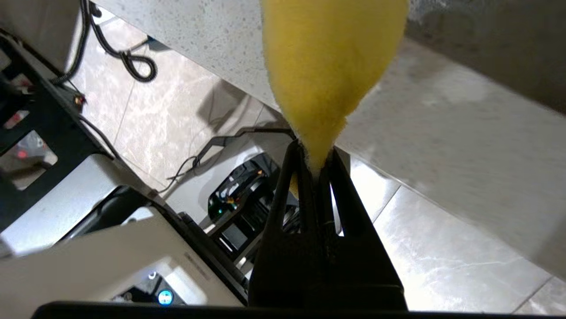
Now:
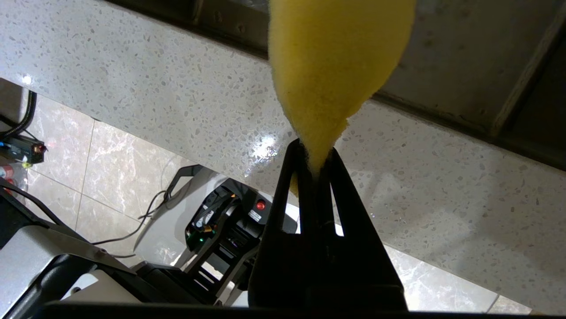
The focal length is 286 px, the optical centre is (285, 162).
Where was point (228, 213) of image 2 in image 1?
[252, 188]
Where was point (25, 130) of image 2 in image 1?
[69, 81]
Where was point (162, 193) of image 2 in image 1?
[192, 158]
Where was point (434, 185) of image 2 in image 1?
[518, 164]
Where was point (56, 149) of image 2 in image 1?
[95, 104]
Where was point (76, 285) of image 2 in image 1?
[133, 216]
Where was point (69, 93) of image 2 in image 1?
[162, 28]
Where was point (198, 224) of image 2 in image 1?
[222, 194]
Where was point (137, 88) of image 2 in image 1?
[231, 31]
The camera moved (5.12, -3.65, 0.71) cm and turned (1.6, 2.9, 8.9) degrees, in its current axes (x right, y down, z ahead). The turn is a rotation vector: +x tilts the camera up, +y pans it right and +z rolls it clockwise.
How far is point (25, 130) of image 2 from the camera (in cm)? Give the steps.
Match in image 1: (69, 81)
Lens distortion: small
Corrected for the turn = (69, 81) rotated by (-1.6, -2.9, -8.9) degrees = (37, 123)
Disparity in x = 37 − 25 = 12 px
Pixels from centre = 37 − 285 = -248 px
Depth = (focal length × move right − pixels from centre × move ahead) / disparity = (286 × 5.12 − (-248) × 0.71) / 12 = (1464.32 − (-176.08)) / 12 = 1640.4 / 12 = 136.7 cm
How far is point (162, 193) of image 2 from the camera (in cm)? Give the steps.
Match in image 1: (192, 158)
Lens distortion: small
Corrected for the turn = (192, 158) rotated by (-1.6, -2.9, -8.9) degrees = (177, 182)
Disparity in x = 177 − 162 = 15 px
Pixels from centre = 177 − 285 = -108 px
Depth = (focal length × move right − pixels from centre × move ahead) / disparity = (286 × 5.12 − (-108) × 0.71) / 15 = (1464.32 − (-76.68)) / 15 = 1541 / 15 = 102.7 cm
